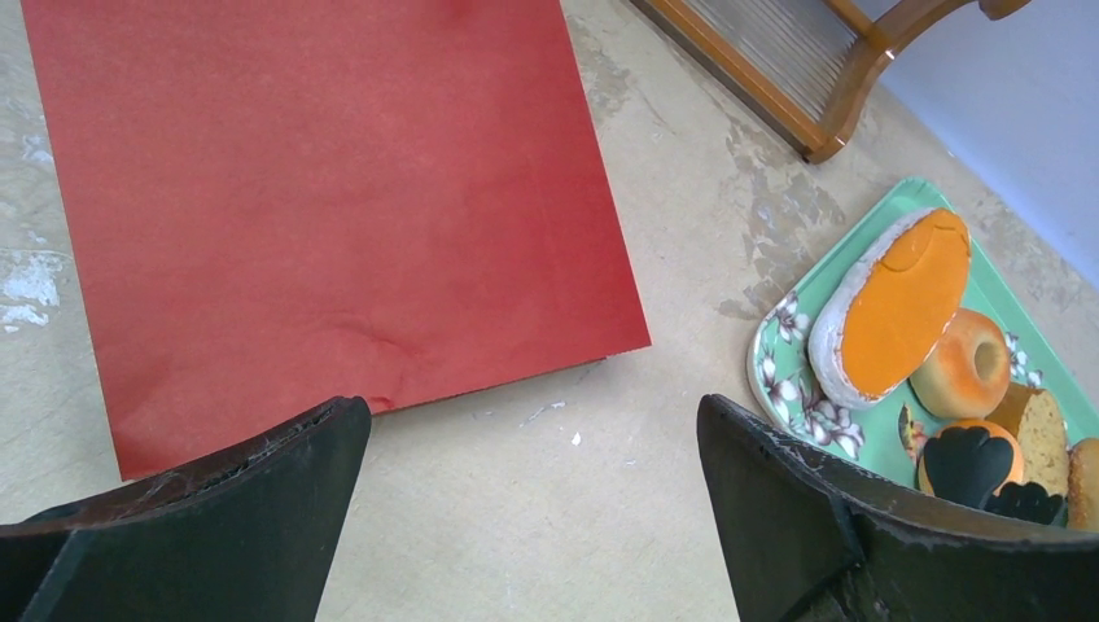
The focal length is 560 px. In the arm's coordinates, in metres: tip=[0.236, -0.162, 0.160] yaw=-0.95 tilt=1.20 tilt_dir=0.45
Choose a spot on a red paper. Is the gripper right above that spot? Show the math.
Red paper: at (337, 193)
Going straight down, the gripper lands at: (418, 450)
Gap right in the picture: about -0.055 m
Gap up in the picture: about 0.107 m
Picture right, in the arm's axes = (cos(yaw), sin(yaw)) = (cos(-0.95), sin(-0.95)) = (0.582, -0.813)
Picture up, in the arm's axes = (-sin(yaw), cos(yaw)) = (0.813, 0.582)
Move = gap right * picture right + gap up * picture up = -0.055 * (0.582, -0.813) + 0.107 * (0.813, 0.582) = (0.055, 0.107) m
Target = tip + move = (0.236, -0.162) + (0.055, 0.107) = (0.291, -0.055) m
Length of the move = sqrt(0.055^2 + 0.107^2) = 0.120 m
Lined up (within 0.02 m)? 0.120 >= 0.02, so no
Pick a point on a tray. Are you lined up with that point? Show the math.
Tray: at (875, 437)
Going straight down, the gripper lands at: (418, 450)
Gap right in the picture: about 0.324 m
Gap up in the picture: about 0.022 m
Picture right, in the arm's axes = (cos(yaw), sin(yaw)) = (cos(-0.95), sin(-0.95)) = (0.582, -0.813)
Picture up, in the arm's axes = (-sin(yaw), cos(yaw)) = (0.813, 0.582)
Move = gap right * picture right + gap up * picture up = 0.324 * (0.582, -0.813) + 0.022 * (0.813, 0.582) = (0.206, -0.251) m
Target = tip + move = (0.236, -0.162) + (0.206, -0.251) = (0.442, -0.413) m
Length of the move = sqrt(0.206^2 + (-0.251)^2) = 0.325 m
Lined up (within 0.02 m)? 0.325 >= 0.02, so no
